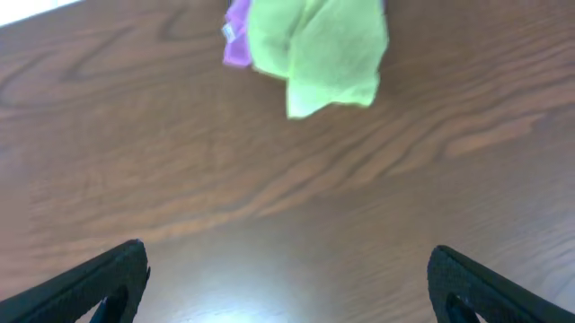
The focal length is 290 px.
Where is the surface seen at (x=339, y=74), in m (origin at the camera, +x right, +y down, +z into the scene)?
(0.058, -0.091, 0.309)

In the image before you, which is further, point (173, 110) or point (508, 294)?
point (173, 110)

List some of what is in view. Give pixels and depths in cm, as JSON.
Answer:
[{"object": "purple cloth", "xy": [235, 40], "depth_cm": 34.3}]

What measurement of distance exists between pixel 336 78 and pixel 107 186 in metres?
0.296

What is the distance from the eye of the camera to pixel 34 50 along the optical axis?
0.387 metres

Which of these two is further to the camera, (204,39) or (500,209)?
(204,39)

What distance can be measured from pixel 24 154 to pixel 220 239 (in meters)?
0.277

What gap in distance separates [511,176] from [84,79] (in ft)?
1.703

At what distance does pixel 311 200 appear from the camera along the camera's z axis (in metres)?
0.325

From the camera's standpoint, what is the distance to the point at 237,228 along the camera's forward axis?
1.076 ft

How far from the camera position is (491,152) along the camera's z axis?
12.31 inches

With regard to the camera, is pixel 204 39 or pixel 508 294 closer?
pixel 508 294

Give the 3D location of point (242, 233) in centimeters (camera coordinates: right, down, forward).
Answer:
(-4.8, 8.3, 32.7)

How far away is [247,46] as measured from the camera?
1.098ft

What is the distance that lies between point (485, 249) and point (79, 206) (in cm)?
46.0

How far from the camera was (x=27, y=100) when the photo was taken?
37.7 centimetres

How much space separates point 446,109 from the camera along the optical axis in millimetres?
325

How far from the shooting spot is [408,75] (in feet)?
1.096
